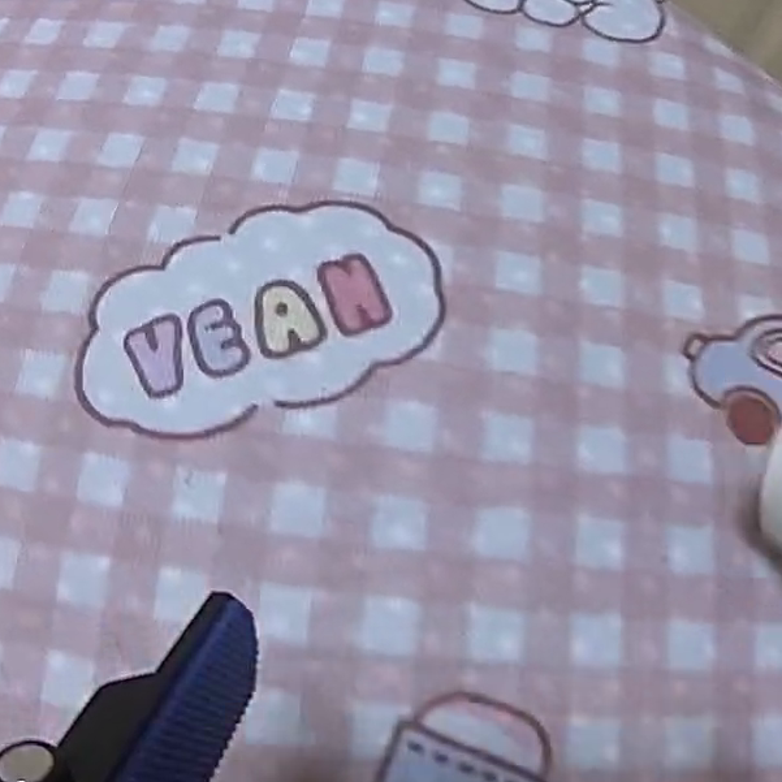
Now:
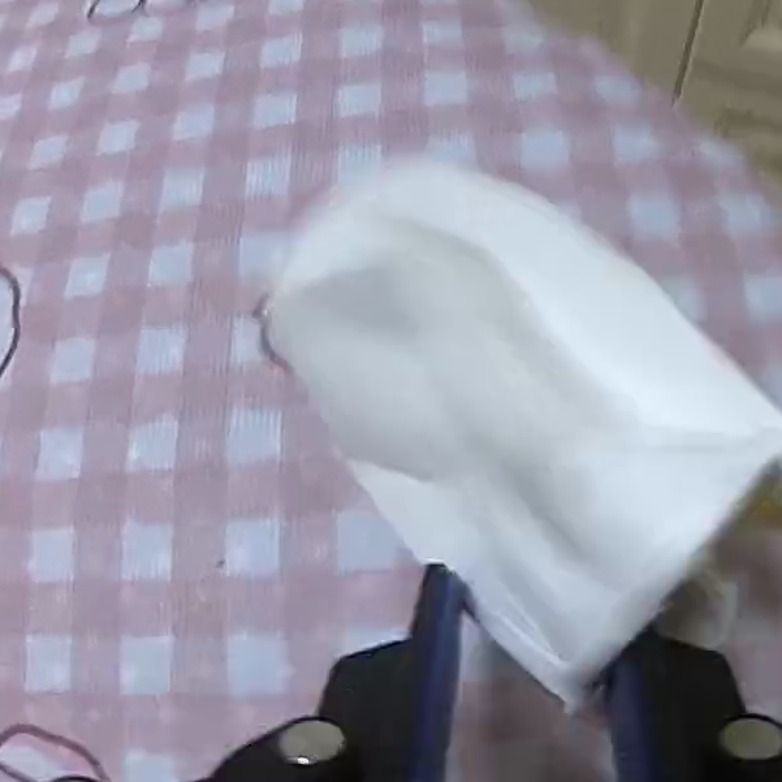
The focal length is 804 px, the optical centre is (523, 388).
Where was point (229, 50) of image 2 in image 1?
[624, 95]
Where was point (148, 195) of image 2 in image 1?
[571, 213]
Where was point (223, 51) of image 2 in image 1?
[617, 93]
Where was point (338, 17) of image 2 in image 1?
[715, 100]
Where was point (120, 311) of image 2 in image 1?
[556, 318]
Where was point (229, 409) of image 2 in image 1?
[668, 432]
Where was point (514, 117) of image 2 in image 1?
out of view
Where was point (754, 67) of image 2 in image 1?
out of view
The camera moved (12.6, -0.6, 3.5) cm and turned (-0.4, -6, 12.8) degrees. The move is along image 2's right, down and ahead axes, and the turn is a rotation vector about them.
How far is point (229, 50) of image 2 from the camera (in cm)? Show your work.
Same point in image 1: (624, 95)
Lens distortion: too large to triangulate
Estimated depth ≈ 21.7 cm
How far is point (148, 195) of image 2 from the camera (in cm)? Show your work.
Same point in image 1: (571, 213)
Lens distortion: too large to triangulate
Estimated depth ≈ 19.4 cm
